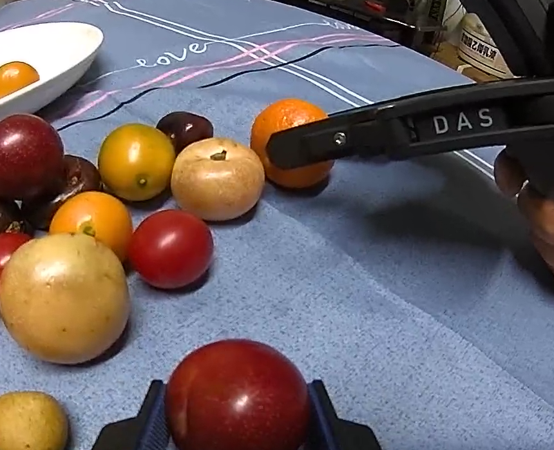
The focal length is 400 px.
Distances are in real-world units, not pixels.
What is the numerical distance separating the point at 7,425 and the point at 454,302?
17.9 centimetres

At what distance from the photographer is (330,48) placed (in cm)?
37.7

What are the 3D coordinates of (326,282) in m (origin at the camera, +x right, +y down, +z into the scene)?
(0.021, 0.023, 0.163)

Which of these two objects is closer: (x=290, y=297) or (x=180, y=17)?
(x=290, y=297)

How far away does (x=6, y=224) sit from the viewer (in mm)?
146

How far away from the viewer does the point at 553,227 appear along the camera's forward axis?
5.80 inches

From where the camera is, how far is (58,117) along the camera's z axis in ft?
0.795

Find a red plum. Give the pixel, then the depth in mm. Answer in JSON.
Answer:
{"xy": [239, 410], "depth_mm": 89}

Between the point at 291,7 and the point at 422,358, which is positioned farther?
the point at 291,7

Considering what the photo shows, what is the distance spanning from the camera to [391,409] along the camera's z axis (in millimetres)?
123

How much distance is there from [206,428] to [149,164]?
122 mm

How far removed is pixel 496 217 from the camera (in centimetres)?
21.9

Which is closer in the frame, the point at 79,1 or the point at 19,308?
the point at 19,308

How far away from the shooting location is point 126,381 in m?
0.121

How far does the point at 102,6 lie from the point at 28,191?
1.444 ft

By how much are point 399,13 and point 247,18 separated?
31.10 inches

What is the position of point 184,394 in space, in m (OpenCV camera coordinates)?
(-0.024, 0.043, 0.093)

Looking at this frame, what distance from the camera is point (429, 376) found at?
0.440 feet
